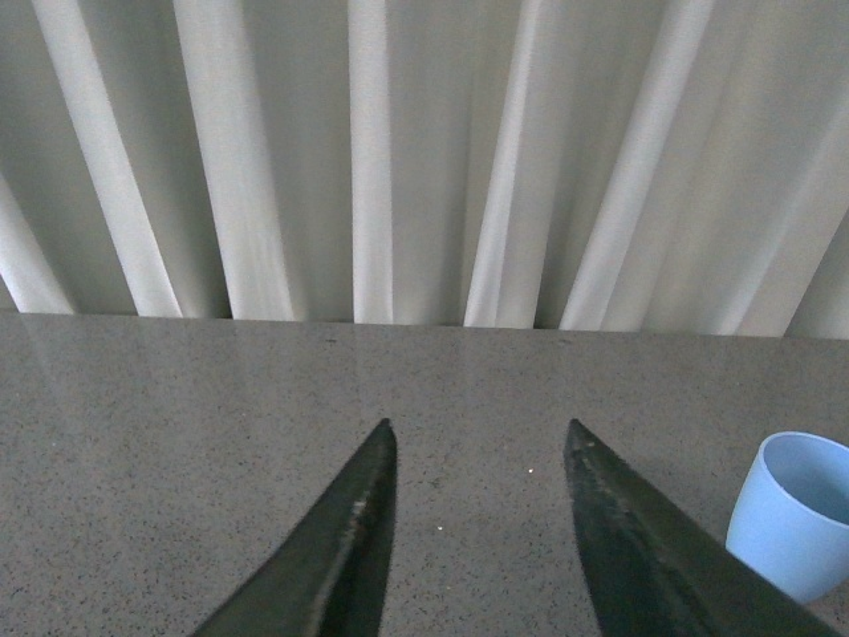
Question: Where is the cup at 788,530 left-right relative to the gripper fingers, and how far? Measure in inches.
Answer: 8.2 in right.

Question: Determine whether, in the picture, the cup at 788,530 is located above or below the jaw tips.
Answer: Below.

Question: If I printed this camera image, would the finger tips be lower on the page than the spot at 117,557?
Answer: No.

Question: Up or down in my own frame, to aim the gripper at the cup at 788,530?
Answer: Down.

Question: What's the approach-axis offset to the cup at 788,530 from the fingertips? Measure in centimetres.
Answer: Around 13.2 cm.

